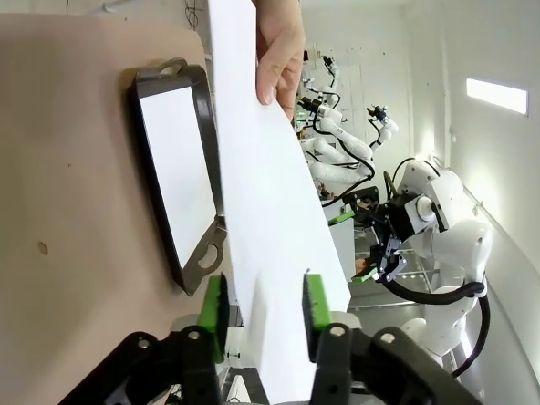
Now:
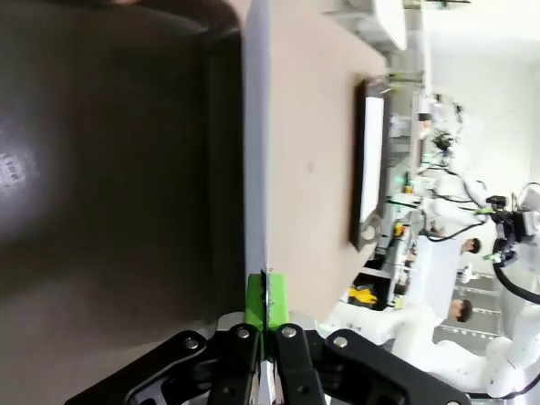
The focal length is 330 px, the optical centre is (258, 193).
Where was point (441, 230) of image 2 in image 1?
[330, 191]
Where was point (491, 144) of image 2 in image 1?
[369, 90]
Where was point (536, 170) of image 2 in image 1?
[422, 106]
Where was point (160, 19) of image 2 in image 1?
out of view
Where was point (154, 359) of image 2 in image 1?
on the gripper
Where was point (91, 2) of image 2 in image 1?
out of view
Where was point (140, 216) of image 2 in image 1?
out of view
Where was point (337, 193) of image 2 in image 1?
[126, 245]
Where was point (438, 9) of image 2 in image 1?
out of view
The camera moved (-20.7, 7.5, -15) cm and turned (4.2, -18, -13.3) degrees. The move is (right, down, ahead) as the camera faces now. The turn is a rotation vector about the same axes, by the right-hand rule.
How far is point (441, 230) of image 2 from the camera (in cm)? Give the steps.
In image 1: (330, 191)
Lens distortion: too large to triangulate
Depth by eye ≈ 226.9 cm
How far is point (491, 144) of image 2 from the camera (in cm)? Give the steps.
In image 1: (369, 90)
Lens distortion: too large to triangulate
Depth by eye ≈ 385.2 cm
